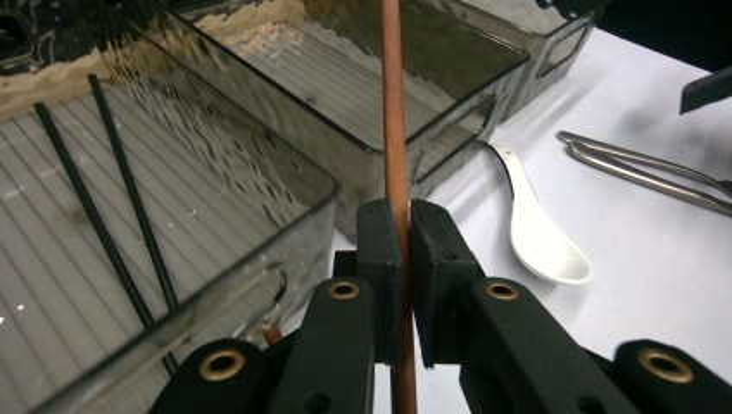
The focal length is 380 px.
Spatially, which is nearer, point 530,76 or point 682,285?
point 682,285

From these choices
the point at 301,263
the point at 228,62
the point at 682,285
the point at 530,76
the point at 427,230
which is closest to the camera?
the point at 427,230

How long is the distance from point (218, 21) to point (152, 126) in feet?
0.442

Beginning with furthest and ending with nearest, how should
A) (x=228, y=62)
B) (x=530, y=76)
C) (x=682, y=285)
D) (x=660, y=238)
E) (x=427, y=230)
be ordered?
(x=530, y=76), (x=660, y=238), (x=682, y=285), (x=228, y=62), (x=427, y=230)

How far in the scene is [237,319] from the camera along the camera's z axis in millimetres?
143

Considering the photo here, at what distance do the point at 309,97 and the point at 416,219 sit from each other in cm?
24.3

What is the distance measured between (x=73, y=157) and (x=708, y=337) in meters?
0.401

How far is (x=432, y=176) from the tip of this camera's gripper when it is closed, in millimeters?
127

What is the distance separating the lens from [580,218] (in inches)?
10.32

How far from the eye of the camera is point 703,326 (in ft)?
0.716

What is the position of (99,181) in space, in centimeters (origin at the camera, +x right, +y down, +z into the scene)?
(-16.5, -1.5, 23.0)

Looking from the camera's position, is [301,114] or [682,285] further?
[682,285]

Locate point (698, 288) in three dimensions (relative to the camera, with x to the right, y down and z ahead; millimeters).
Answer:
(210, 52, 235)

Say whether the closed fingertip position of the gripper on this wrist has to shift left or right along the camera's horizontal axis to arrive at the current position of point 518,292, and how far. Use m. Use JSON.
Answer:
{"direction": "right", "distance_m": 0.019}

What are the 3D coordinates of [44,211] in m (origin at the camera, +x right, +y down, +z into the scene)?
(-0.184, 0.003, 0.212)

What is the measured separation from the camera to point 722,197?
293mm

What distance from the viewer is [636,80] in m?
0.398

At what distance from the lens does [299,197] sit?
18.1cm

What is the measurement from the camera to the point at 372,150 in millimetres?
165

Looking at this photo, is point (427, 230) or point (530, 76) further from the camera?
point (530, 76)

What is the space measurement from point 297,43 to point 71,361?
30.7cm

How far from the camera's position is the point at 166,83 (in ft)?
0.720

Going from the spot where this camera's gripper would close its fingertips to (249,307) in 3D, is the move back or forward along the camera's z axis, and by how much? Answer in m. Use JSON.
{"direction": "forward", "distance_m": 0.032}

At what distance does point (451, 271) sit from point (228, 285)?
7.9 centimetres

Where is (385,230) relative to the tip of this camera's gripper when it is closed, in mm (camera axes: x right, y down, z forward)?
(-5, -2, -25)

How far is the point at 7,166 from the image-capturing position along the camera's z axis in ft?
0.753
